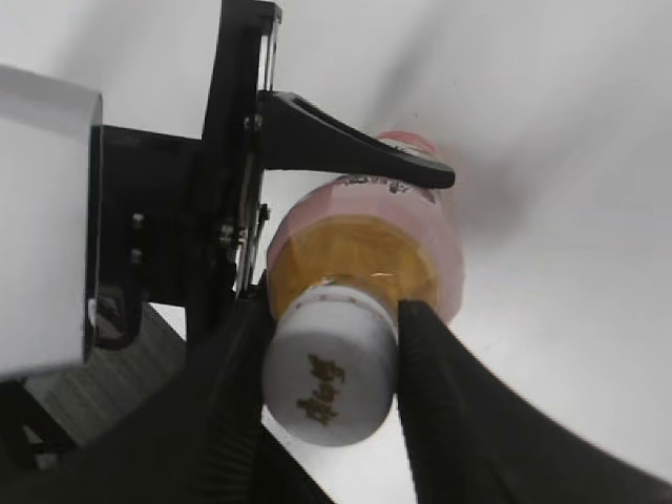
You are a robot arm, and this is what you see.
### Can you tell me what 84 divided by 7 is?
84 divided by 7 is 12.

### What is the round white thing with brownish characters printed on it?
A bottle cap

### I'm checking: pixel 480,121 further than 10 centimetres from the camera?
yes

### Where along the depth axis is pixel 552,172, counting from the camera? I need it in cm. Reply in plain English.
Roughly 28.3 centimetres.

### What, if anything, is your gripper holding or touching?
It appears to be gripping a bottle with a white cap and amber-coloured contents.

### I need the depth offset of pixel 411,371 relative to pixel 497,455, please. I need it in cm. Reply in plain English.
by 4.0 centimetres

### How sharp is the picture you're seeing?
Somewhat soft and blurry

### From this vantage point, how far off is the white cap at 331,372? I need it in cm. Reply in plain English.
Roughly 10.0 centimetres.

